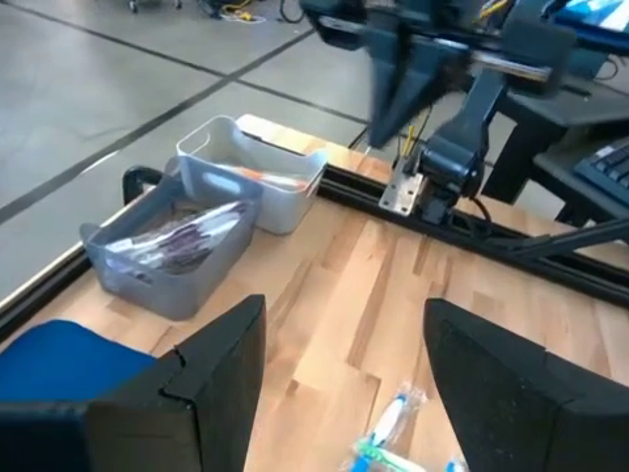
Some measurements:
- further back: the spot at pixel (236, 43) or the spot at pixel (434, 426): The spot at pixel (236, 43).
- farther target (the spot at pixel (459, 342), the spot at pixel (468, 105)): The spot at pixel (468, 105).
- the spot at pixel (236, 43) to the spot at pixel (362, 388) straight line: 357.1cm.
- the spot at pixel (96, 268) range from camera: 45.2cm.
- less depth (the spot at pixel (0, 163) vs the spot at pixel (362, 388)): The spot at pixel (362, 388).
